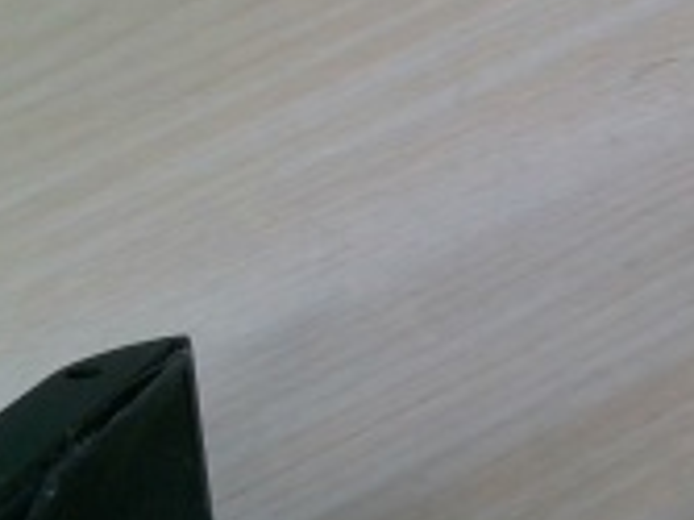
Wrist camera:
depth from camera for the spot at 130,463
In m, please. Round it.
approximately 0.08 metres

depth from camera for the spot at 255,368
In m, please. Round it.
approximately 0.13 metres

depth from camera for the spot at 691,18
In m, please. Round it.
approximately 0.15 metres

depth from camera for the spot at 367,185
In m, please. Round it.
approximately 0.14 metres

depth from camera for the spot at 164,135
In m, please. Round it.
approximately 0.15 metres

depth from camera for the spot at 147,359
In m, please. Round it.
approximately 0.09 metres

